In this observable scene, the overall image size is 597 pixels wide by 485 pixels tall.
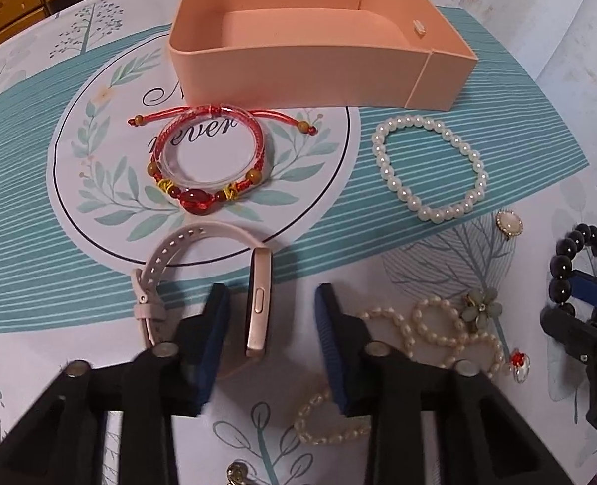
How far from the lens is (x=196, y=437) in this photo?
109 mm

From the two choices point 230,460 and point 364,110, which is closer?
point 230,460

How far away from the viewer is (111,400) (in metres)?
0.064

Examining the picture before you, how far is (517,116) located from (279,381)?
0.847ft

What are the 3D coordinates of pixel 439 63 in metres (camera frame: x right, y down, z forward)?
(0.083, -0.098, 0.138)

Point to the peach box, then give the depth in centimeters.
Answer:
(316, 60), 13.5 centimeters

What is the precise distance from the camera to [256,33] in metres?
0.189

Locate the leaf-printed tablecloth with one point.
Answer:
(8,174)

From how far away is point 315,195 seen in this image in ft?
0.493

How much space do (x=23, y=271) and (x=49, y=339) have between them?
0.147 ft

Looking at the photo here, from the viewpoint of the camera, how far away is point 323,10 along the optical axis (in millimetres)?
208

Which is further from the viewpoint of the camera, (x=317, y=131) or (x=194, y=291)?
(x=317, y=131)

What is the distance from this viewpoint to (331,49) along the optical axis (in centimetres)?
12.8

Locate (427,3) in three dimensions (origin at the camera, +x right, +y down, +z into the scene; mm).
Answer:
(100, -169, 157)

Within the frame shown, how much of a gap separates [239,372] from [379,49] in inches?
6.55

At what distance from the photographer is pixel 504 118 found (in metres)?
0.188

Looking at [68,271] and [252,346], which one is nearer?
[252,346]

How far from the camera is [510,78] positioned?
0.692ft

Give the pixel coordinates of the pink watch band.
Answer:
(201,289)

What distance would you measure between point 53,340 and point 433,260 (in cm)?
19.7
